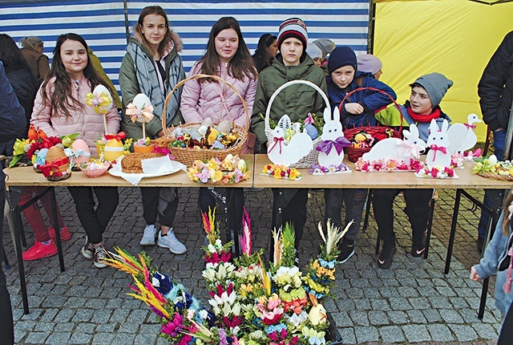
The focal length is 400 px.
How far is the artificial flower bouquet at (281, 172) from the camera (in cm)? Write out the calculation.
Edge pixels: (262, 170), (302, 175)
True span ≈ 26.9 cm
Span in the image = √((302 − 262)² + (175 − 170)²) = 40 px
Distance from the camera = focal length × true span ÷ span in the image = 400 × 26.9 ÷ 40 = 269.0 cm
